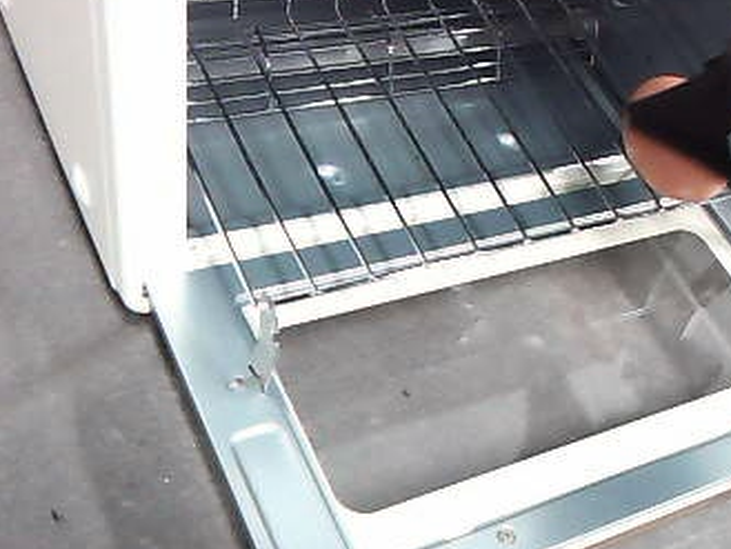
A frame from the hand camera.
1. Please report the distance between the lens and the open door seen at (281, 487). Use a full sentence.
The camera sees the open door seen at (281, 487) at a depth of 35.7 centimetres.
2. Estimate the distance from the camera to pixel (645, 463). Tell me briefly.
The depth at pixel (645, 463) is 38.9 centimetres.
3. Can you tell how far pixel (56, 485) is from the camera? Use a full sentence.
In this image, the depth of pixel (56, 485) is roughly 39.2 centimetres.
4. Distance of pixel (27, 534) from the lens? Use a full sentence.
The distance between the camera and pixel (27, 534) comes out to 37.7 centimetres.
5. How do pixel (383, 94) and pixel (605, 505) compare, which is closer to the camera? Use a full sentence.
Comparing how far pixel (383, 94) and pixel (605, 505) are from the camera, the nearer is pixel (605, 505).
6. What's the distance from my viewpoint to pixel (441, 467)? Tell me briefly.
From the lens, pixel (441, 467) is about 42.1 centimetres away.
